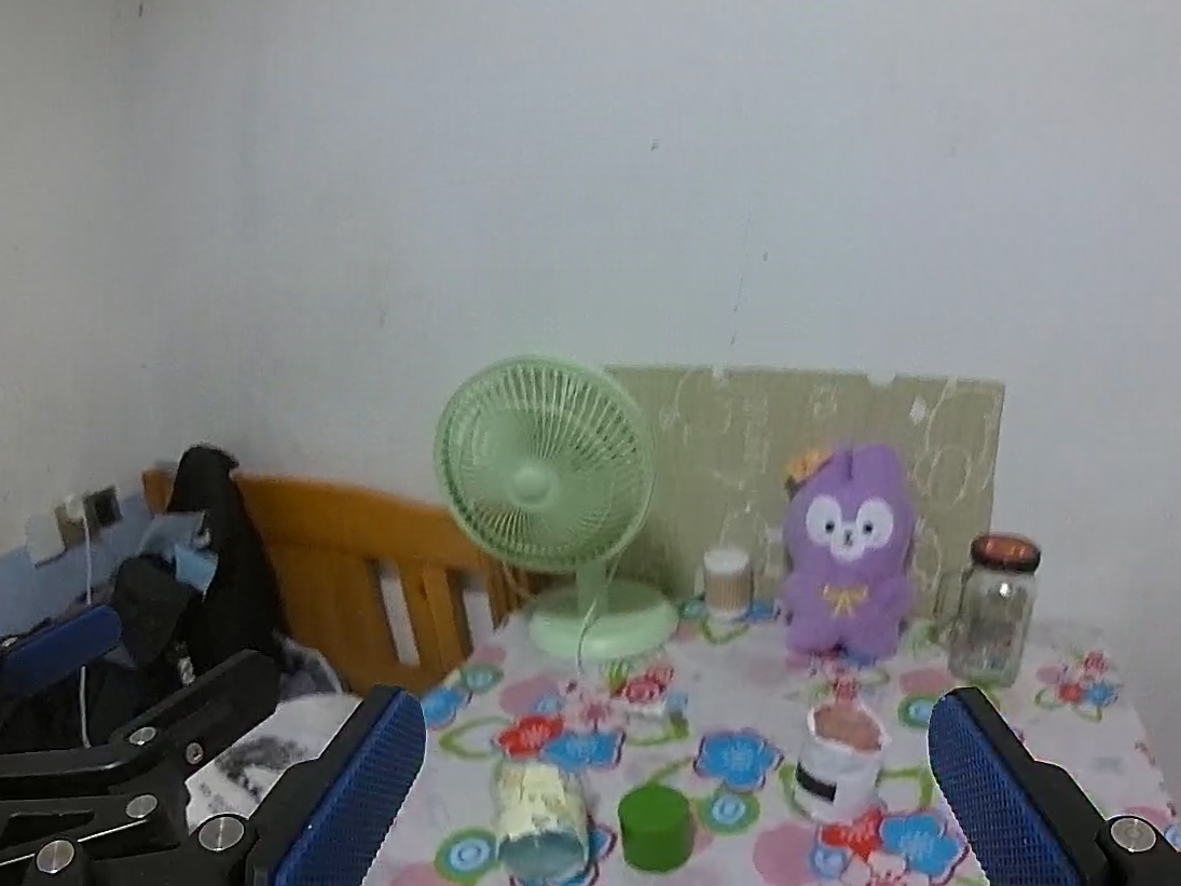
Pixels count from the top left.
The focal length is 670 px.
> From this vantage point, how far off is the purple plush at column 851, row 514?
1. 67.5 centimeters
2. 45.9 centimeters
1
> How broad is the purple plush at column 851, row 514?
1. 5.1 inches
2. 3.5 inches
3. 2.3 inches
1
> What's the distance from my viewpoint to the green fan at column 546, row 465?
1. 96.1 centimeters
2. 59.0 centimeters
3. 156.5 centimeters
2
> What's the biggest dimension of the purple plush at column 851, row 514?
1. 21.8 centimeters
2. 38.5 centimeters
1
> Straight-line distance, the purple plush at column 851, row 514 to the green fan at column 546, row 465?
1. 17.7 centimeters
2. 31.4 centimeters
2
